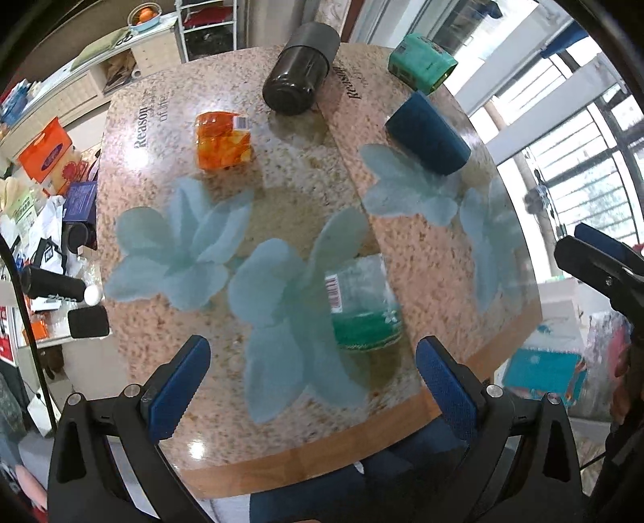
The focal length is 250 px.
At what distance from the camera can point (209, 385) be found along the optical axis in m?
0.22

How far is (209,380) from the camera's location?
218 millimetres

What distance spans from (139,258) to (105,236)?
0.210ft

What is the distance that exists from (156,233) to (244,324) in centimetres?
14.1

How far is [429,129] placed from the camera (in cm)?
25.7

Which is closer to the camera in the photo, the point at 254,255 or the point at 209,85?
the point at 254,255

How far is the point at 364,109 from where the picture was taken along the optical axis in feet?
1.01

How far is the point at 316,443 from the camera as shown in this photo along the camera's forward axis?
0.23 metres

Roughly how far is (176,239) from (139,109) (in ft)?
0.80

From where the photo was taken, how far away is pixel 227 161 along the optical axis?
22.4cm

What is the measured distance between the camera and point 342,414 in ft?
0.78

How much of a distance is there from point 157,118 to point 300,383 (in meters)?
0.39

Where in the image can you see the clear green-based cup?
(364, 310)

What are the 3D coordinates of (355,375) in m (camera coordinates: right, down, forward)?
(0.041, 0.117, 0.247)

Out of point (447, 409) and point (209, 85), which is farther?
point (209, 85)

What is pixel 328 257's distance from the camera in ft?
0.86

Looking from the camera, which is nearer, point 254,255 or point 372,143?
point 254,255

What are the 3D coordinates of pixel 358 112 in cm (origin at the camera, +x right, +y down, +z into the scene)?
(6.1, -22.6, 30.5)
